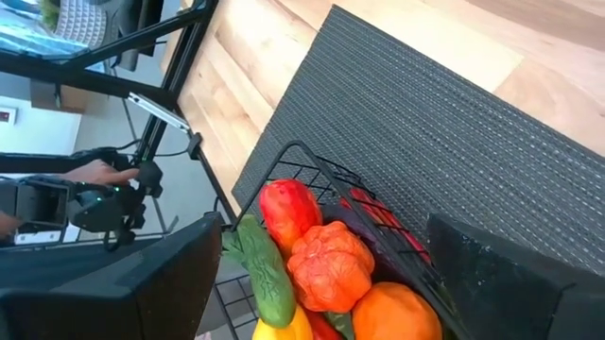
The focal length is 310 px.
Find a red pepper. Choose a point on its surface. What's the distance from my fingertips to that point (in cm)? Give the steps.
Where the fingertips would meet: at (329, 224), depth ≈ 10.9 cm
Red pepper: at (290, 211), depth ≈ 30.1 cm
Forward = object depth − fingertip depth = 30.1 − 10.9 = 19.2 cm
Right of the fingertips ≈ -1.9 cm
Down from the fingertips ≈ 2.0 cm
Straight-line distance = √(forward² + right² + down²) = √(19.2² + (-1.9)² + 2.0²) = 19.4 cm
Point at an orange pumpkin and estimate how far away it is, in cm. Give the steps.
Location: (331, 263)
Edge pixels: (299, 301), (357, 239)
Apparent size = √((357 − 299)² + (301 − 239)²) = 85 px
Actual size ≈ 7.4 cm
Distance = focal length × actual size / apparent size = 310 × 7.4 / 85 = 27.0 cm
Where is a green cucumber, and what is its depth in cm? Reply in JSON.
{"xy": [271, 275], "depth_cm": 26.2}
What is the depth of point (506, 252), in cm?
7.3
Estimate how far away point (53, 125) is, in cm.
441.6
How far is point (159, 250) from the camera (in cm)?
7.4
